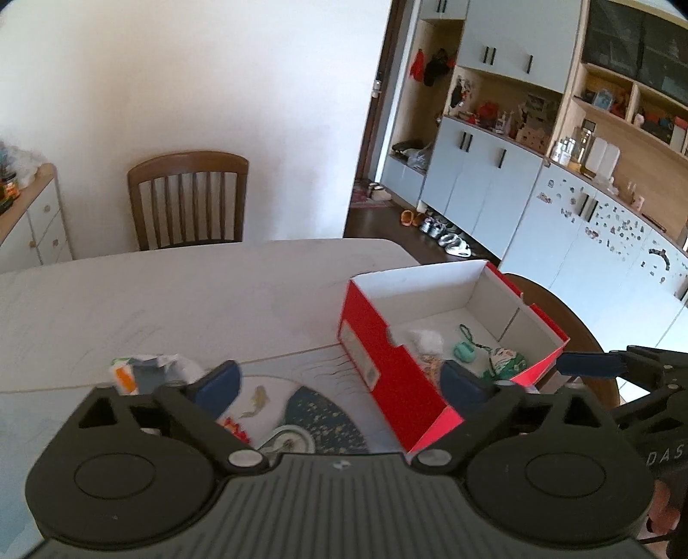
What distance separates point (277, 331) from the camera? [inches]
18.1 in.
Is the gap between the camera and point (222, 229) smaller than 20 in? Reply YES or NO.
NO.
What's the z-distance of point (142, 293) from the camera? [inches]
18.1 in.
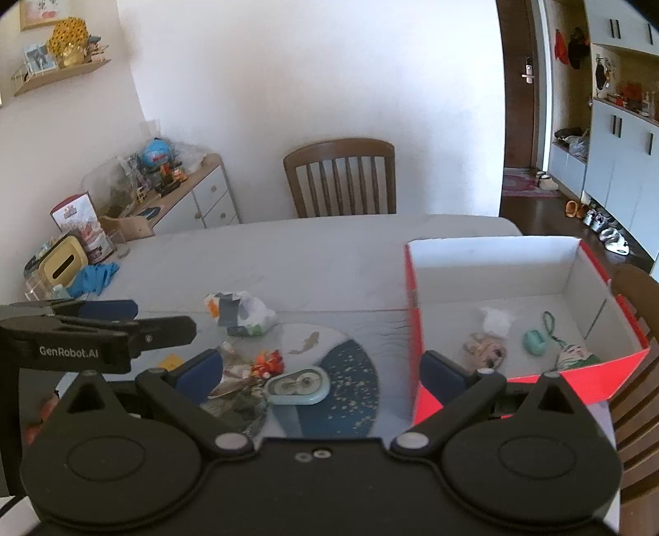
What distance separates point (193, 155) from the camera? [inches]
46.5 in.
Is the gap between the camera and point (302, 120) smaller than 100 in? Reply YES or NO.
YES.
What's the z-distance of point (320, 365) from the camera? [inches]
15.4 in.
